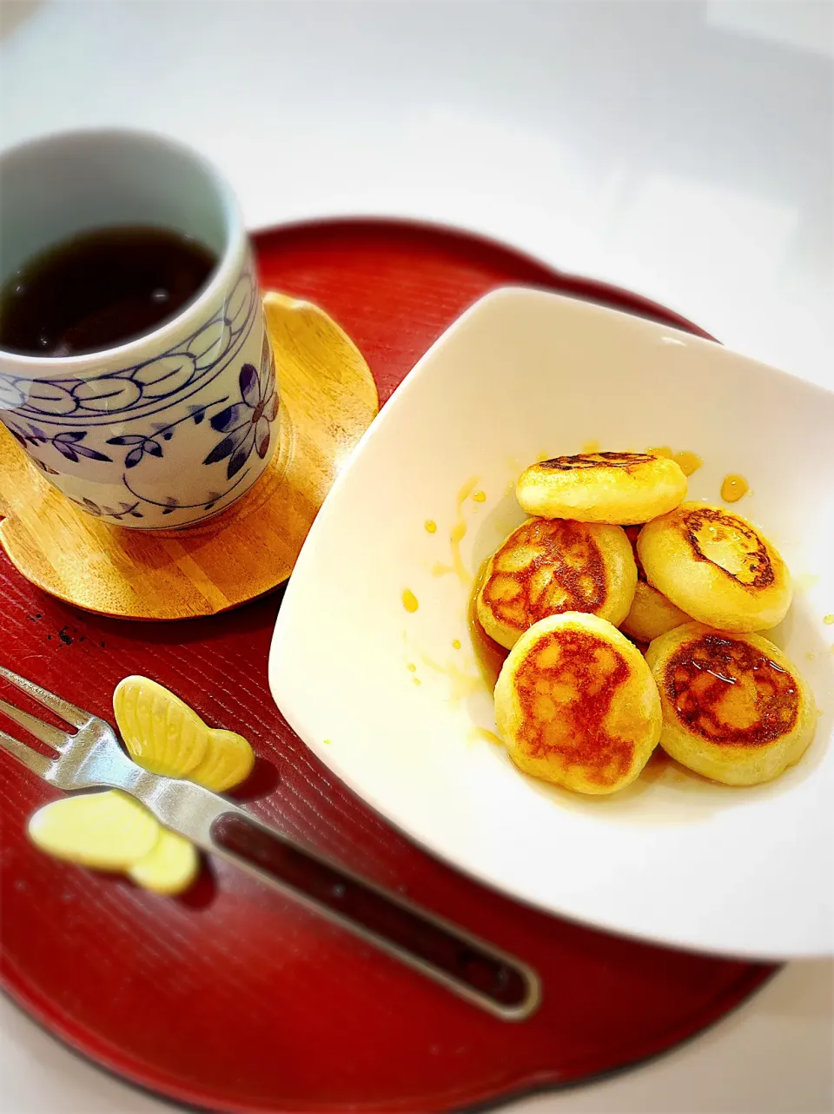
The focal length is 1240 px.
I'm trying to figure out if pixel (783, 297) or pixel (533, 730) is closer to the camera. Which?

Going with pixel (533, 730).

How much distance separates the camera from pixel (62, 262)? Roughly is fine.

The depth is 33 cm.

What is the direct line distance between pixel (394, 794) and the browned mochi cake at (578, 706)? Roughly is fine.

Best guess: 5 cm.

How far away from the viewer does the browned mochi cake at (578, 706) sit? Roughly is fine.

Maybe 31 cm.

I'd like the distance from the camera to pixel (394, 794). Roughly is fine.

Around 29 cm.

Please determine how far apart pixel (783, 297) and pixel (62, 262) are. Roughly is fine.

Close to 26 cm.

